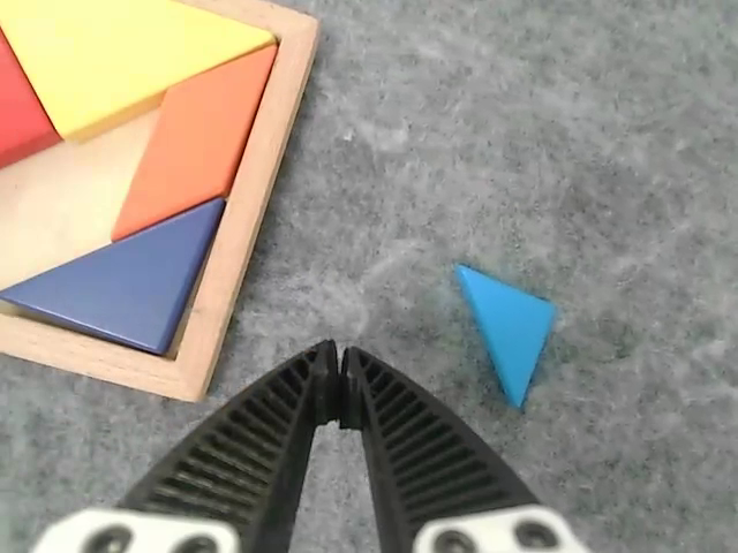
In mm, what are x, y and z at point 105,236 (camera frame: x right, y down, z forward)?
(-81, -12, 154)

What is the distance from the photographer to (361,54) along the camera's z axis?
0.561 ft

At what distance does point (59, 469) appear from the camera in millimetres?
149

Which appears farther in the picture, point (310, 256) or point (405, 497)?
point (310, 256)

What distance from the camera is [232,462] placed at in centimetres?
8.7

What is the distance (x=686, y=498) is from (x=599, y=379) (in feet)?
0.163

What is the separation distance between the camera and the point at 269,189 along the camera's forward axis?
0.157m

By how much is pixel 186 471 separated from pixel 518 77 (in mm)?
157

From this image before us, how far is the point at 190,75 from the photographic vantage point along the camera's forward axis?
0.153 metres

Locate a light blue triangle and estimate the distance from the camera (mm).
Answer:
[509,328], 164 mm

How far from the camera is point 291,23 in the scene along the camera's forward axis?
0.160 m

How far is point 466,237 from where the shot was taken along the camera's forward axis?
0.562 feet

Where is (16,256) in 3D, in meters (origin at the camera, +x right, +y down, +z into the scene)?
(-0.105, -0.006, 0.151)

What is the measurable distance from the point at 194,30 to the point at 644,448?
0.193 m

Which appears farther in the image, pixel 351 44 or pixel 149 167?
pixel 351 44

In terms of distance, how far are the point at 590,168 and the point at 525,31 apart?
52mm

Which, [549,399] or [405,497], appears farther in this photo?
[549,399]

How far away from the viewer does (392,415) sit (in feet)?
0.352
